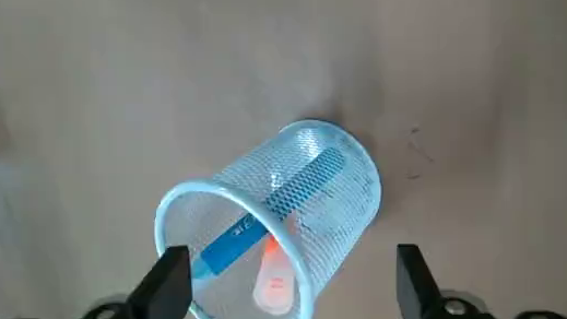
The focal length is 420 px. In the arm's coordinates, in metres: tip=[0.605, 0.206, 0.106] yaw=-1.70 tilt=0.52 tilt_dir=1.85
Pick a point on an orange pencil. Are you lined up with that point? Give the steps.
Orange pencil: at (274, 269)
Spot straight below the gripper: (391, 147)
Gap right in the image ≈ -0.047 m
Gap up in the image ≈ -0.061 m
Image right, in the arm's axes = (cos(yaw), sin(yaw)) = (cos(-1.70), sin(-1.70)) = (-0.129, -0.992)
Image up, in the arm's axes = (-sin(yaw), cos(yaw)) = (0.992, -0.129)
Move = gap right × image right + gap up × image up = -0.047 × (-0.129, -0.992) + (-0.061) × (0.992, -0.129) = (-0.054, 0.054) m
New position = tip + move = (0.605, 0.206) + (-0.054, 0.054) = (0.551, 0.260) m
Length of the move = √((-0.054)² + 0.054²) = 0.076 m
Lined up (within 0.02 m)? 0.076 ≥ 0.02, so no
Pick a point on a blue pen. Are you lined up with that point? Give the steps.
Blue pen: at (279, 208)
Spot straight below the gripper: (391, 147)
Gap right in the image ≈ -0.023 m
Gap up in the image ≈ -0.001 m
Image right, in the arm's axes = (cos(yaw), sin(yaw)) = (cos(-1.70), sin(-1.70)) = (-0.129, -0.992)
Image up, in the arm's axes = (-sin(yaw), cos(yaw)) = (0.992, -0.129)
Move = gap right × image right + gap up × image up = -0.023 × (-0.129, -0.992) + (-0.001) × (0.992, -0.129) = (0.002, 0.023) m
New position = tip + move = (0.605, 0.206) + (0.002, 0.023) = (0.607, 0.229) m
Length of the move = √(0.002² + 0.023²) = 0.023 m
Lined up (within 0.02 m)? 0.023 ≥ 0.02, so no
